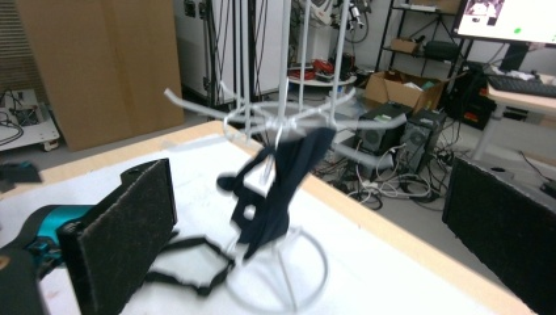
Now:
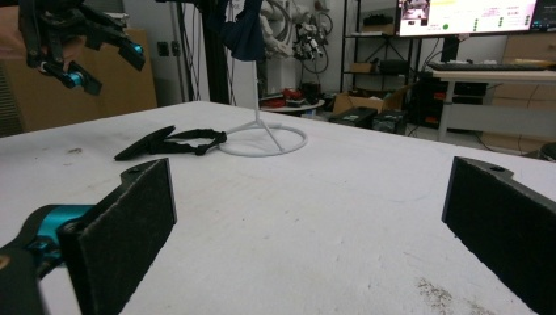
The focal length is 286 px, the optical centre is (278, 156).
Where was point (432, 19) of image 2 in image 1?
[502, 19]
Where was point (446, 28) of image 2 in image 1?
[518, 32]
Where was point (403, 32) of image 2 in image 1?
[463, 29]
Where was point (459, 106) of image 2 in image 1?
[507, 123]
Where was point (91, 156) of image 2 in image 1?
hidden
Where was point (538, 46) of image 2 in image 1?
out of view
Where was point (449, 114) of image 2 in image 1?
[493, 129]
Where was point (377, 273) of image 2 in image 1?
out of view
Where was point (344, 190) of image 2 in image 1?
out of view
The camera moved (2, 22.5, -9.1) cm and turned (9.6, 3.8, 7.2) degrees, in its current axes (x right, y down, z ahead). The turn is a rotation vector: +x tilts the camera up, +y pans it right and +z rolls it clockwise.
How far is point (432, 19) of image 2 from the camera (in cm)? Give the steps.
In image 1: (502, 19)
Lens distortion: small
Corrected for the turn = (502, 19) rotated by (-9.6, -3.8, -7.2) degrees = (446, 56)
Disparity in y = 56 - 19 = 37 px
Pixels from centre = 56 - 156 = -100 px
Depth = (focal length × move down - pixels from centre × move ahead) / disparity = (286 × 22.5 - (-100) × (-9.1)) / 37 = (6435 - 910) / 37 = 5525 / 37 = 149.3 cm
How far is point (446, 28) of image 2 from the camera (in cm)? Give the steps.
In image 1: (518, 32)
Lens distortion: small
Corrected for the turn = (518, 32) rotated by (-9.6, -3.8, -7.2) degrees = (462, 66)
Disparity in y = 66 - 28 = 38 px
Pixels from centre = 66 - 156 = -90 px
Depth = (focal length × move down - pixels from centre × move ahead) / disparity = (286 × 22.5 - (-90) × (-9.1)) / 38 = (6435 - 819) / 38 = 5616 / 38 = 147.8 cm
